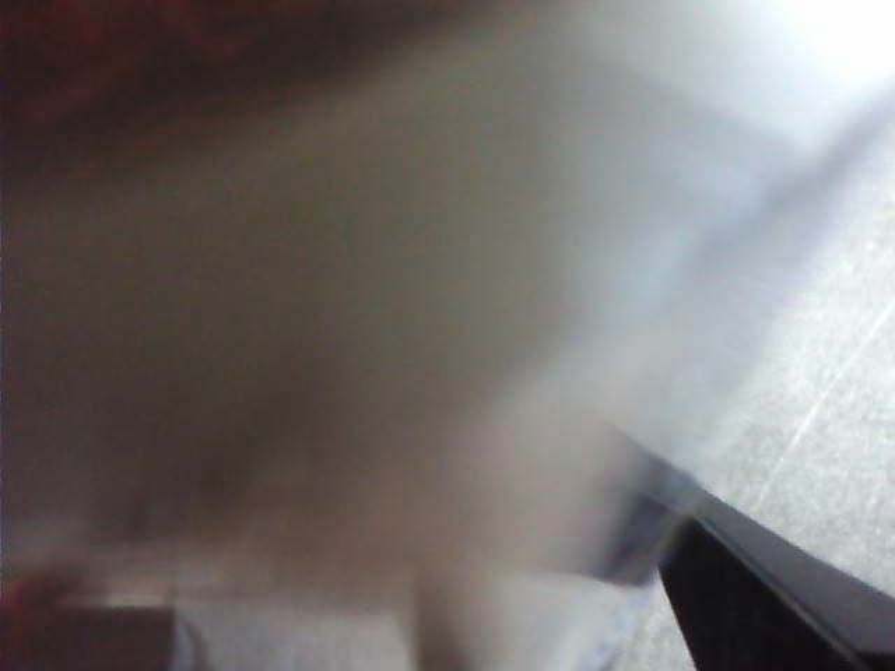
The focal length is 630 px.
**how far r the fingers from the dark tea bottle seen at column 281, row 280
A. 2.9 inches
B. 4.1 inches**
B

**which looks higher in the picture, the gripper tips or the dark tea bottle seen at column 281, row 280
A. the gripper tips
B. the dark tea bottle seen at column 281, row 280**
B

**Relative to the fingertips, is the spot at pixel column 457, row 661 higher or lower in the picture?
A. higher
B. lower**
B

